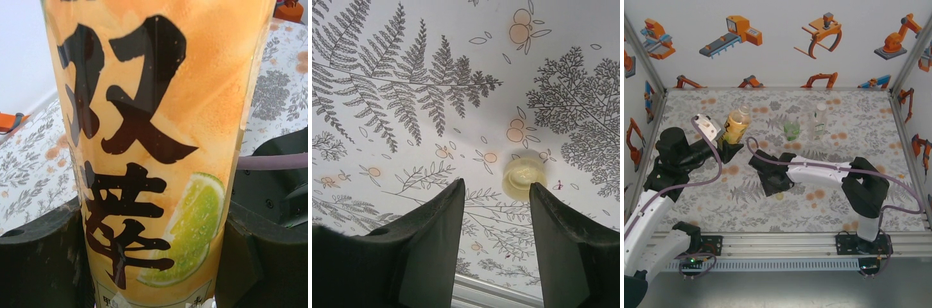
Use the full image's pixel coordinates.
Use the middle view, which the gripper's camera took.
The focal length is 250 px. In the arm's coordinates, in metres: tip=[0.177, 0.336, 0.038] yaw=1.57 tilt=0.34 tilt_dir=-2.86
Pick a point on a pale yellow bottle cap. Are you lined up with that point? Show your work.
Pale yellow bottle cap: at (523, 178)
Spot straight below the gripper: (501, 159)
Error right in the image ≈ 0.016 m
Error up in the image ≈ -0.013 m
Image right, in the arm's axes = (cos(yaw), sin(yaw)) = (cos(1.57), sin(1.57)) = (0.001, 1.000)
Image up, in the arm's axes = (-sin(yaw), cos(yaw)) = (-1.000, 0.001)
Move = error right × image right + error up × image up = 0.016 × (0.001, 1.000) + (-0.013) × (-1.000, 0.001) = (0.013, 0.016) m
Target = tip + move = (0.177, 0.336) + (0.013, 0.016) = (0.190, 0.352) m
Distance to move = √(0.013² + 0.016²) = 0.021 m
Lined up (within 0.02 m)? 0.021 ≥ 0.02, so no
